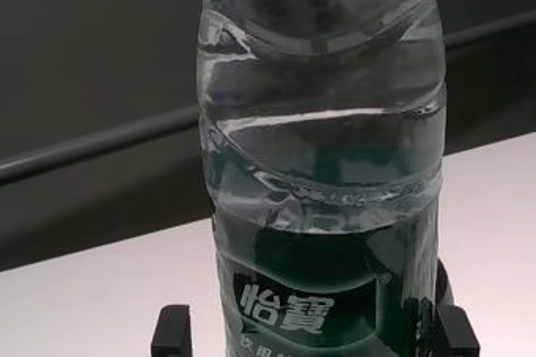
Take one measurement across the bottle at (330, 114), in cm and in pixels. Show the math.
Actual size: about 5.2 cm
Edges: (201, 114), (444, 114)
Size in pixels = 444 - 201 = 243 px
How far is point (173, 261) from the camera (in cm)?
34.6
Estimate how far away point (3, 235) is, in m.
0.804
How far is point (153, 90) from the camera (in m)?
0.835
